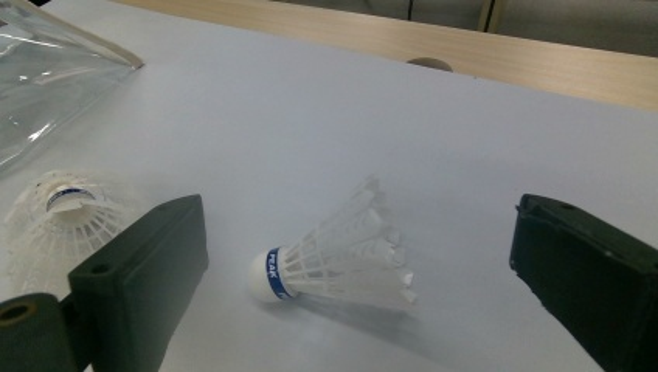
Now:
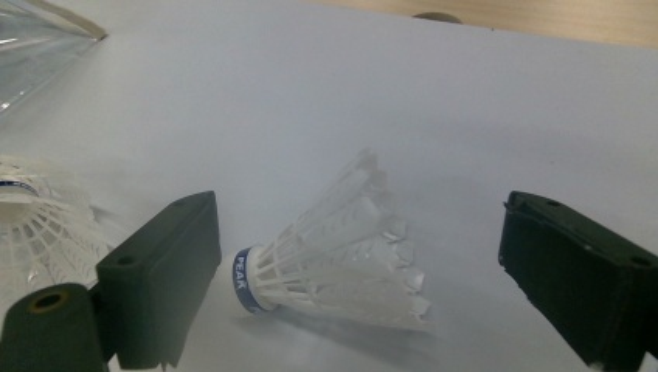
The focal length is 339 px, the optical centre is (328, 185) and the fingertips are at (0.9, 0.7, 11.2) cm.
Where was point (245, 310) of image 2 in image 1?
[274, 295]
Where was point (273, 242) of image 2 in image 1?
[299, 243]
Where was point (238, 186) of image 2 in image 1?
[263, 199]
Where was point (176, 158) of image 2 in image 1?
[209, 174]
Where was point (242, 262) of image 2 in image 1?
[274, 258]
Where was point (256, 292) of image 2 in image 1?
[284, 281]
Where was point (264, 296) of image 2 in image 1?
[290, 284]
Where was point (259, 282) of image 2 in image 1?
[287, 273]
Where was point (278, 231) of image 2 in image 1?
[303, 235]
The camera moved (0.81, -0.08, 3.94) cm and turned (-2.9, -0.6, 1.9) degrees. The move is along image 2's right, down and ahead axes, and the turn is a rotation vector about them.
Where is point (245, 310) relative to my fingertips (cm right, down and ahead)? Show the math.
In image 1: (274, 295)
Lens distortion: small
Without the rotation = (274, 295) rotated by (2.9, 0.6, -1.9) degrees = (282, 278)
Disparity in x = 282 - 245 = 37 px
Pixels from centre = 282 - 328 = -46 px
Depth = (focal length · move right - pixels from centre · move ahead) / disparity = (339 · 0.81 - (-46) · 3.94) / 37 = (274.59 - (-181.24)) / 37 = 455.83 / 37 = 12.3 cm
Right of the camera = (x - centre x) · depth / focal length = (245 - 328) · 12.3 / 339 = -3.0 cm
Down from the camera = (y - centre y) · depth / focal length = (310 - 185) · 12.3 / 339 = 4.5 cm
Offset = (right, down, depth) - fingertips = (-3.0, 4.5, 12.3) - (0.9, 0.7, 11.2) = (-3.9, 3.8, 1.1) cm
Between the fingers? no
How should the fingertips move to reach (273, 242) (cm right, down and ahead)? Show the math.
In image 1: (299, 243)
Lens distortion: small
Without the rotation = (299, 243) rotated by (2.9, 0.6, -1.9) degrees = (304, 226)
Disparity in x = 304 - 273 = 31 px
Pixels from centre = 304 - 328 = -24 px
Depth = (focal length · move right - pixels from centre · move ahead) / disparity = (339 · 0.81 - (-24) · 3.94) / 31 = (274.59 - (-94.56)) / 31 = 369.15 / 31 = 11.9 cm
Right of the camera = (x - centre x) · depth / focal length = (273 - 328) · 11.9 / 339 = -1.9 cm
Down from the camera = (y - centre y) · depth / focal length = (242 - 185) · 11.9 / 339 = 2.0 cm
Offset = (right, down, depth) - fingertips = (-1.9, 2.0, 11.9) - (0.9, 0.7, 11.2) = (-2.8, 1.3, 0.7) cm
Between the fingers? maybe
